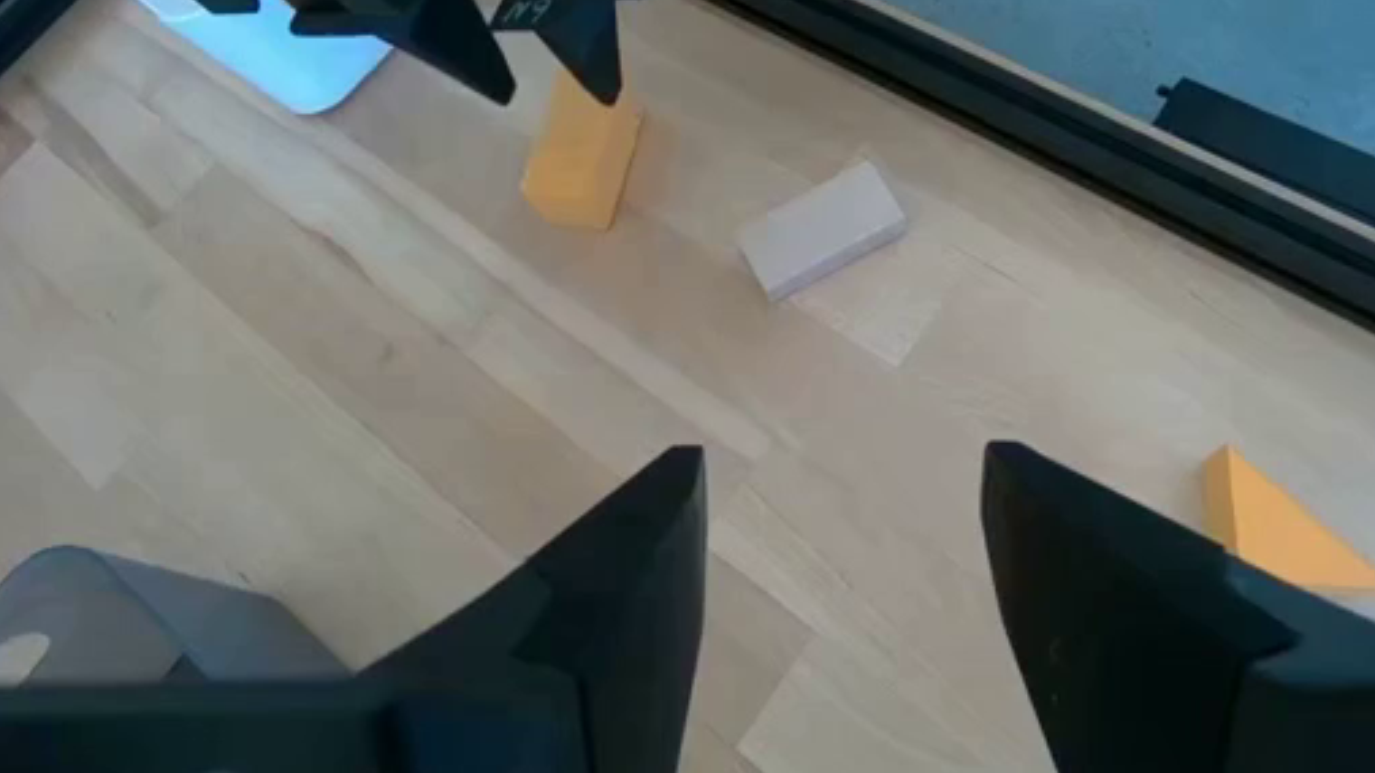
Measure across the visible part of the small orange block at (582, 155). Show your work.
True size ≈ 3.9 cm
Edges: (537, 142), (628, 169)
Apparent size = √((628 - 537)² + (169 - 142)²) = 95 px
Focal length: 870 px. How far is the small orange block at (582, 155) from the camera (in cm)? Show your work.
Distance from the camera = focal length · true size / apparent size = 870 · 3.9 / 95 = 35.7 cm
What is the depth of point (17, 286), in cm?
42.5
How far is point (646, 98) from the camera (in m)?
0.392
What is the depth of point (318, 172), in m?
0.413
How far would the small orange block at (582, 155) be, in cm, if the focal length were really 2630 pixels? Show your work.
Distance from the camera = focal length · true size / apparent size = 2630 · 3.9 / 95 = 108.0 cm
